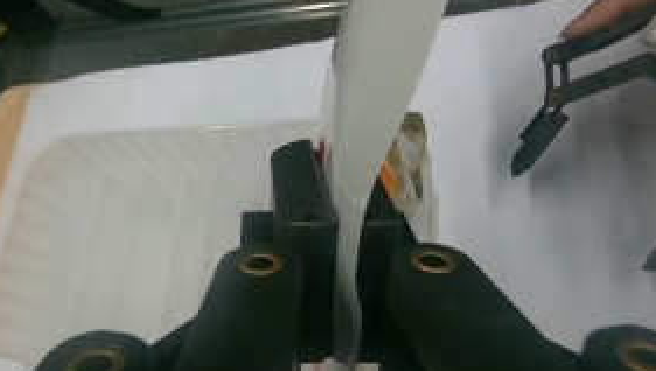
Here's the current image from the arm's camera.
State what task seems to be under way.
The gripper seems to be picking up or moving a thin pale item next to a plastic bin.

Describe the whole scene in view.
A dark gripper with brass-coloured joints holds a thin, pale, sheet-like item upright between its jaws. A translucent whitish bin sits on a white surface to the left, and something partly hidden with orange on it is behind the jaws. At the upper right, part of a hand is visible by another dark jointed gripper.

Quick one: depth of the spot at (486,54) in centimeters?
37.0 centimetres

Any idea how far the spot at (349,169) is from the ribbed tray at (127,222) in centimeters?
27.2 centimetres

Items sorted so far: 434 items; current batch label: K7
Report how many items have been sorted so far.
434 items

How far does the ribbed tray at (127,222) lie from the point of view of this shot in centimeters?
32.4 centimetres

Of the spot at (638,306) and the spot at (349,169), which has the smaller depth?
The spot at (349,169)

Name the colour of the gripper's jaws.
Black or very dark grey

